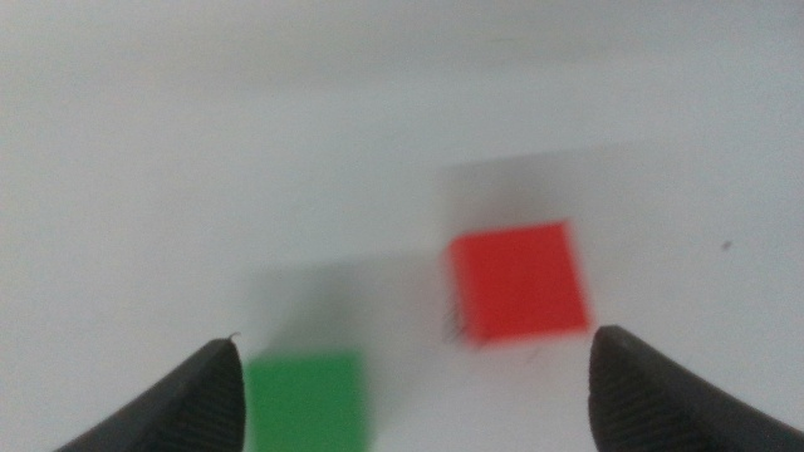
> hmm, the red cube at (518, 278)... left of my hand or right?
The red cube at (518, 278) is positioned to the gripper's right.
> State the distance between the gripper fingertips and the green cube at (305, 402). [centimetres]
The green cube at (305, 402) is located 14.1 cm from the end effector's fingertips.
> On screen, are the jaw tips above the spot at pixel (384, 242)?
No.
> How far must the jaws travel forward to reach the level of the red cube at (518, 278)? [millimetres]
Along where the gripper points, the separation between its tips and the red cube at (518, 278) is 118 mm.
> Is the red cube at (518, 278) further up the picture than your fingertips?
Yes.
